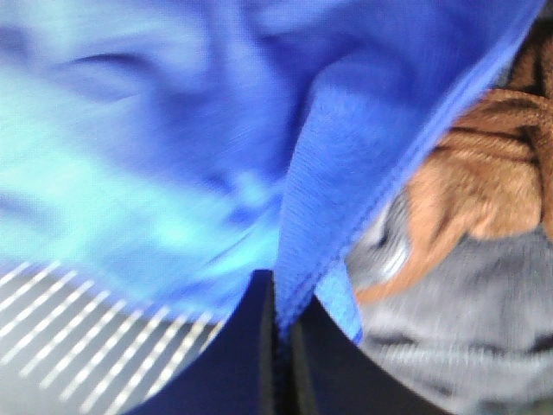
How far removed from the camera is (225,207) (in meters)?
0.18

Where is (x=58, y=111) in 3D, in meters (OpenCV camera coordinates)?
(-0.079, -0.028, 0.157)

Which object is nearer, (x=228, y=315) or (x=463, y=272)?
(x=463, y=272)

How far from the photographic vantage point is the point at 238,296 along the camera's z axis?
214 millimetres

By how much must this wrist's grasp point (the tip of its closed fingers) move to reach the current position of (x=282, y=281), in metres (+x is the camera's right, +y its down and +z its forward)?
(0.002, -0.009, -0.015)

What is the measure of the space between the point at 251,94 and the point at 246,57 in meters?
0.01

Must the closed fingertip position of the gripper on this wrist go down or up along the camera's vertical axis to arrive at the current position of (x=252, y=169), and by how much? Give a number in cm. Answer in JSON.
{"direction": "up", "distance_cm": 4.0}

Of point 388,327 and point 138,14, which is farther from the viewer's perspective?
point 388,327

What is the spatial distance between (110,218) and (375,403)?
0.469 feet

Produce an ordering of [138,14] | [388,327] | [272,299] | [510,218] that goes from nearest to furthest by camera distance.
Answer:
[272,299] < [138,14] < [510,218] < [388,327]

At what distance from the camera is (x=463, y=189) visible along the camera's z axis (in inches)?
6.69

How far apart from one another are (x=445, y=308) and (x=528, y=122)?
8.6cm

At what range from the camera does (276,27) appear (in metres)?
0.15

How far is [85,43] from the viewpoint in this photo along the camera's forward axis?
5.76 inches

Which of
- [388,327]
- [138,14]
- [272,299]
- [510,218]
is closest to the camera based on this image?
[272,299]

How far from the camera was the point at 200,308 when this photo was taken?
8.33 inches

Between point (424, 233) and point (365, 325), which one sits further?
point (365, 325)

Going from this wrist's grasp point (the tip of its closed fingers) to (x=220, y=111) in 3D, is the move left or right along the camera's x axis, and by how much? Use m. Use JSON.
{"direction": "left", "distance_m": 0.021}

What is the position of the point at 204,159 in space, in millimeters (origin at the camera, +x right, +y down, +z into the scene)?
(-28, -11, 168)

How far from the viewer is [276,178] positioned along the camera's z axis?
0.19m

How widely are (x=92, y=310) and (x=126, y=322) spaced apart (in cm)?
1.7

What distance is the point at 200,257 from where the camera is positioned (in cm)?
19.9

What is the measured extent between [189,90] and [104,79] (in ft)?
0.10

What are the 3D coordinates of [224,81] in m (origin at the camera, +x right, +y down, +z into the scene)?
(-0.019, -0.041, 0.162)

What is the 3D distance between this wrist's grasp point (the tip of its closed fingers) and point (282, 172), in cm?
7.5

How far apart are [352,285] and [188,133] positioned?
0.339 feet

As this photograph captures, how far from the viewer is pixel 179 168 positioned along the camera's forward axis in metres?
0.17
